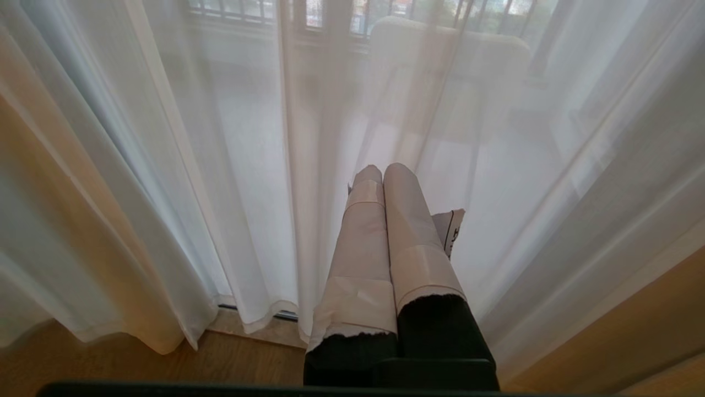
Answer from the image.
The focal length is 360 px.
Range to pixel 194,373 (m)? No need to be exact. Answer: 1.07 m.
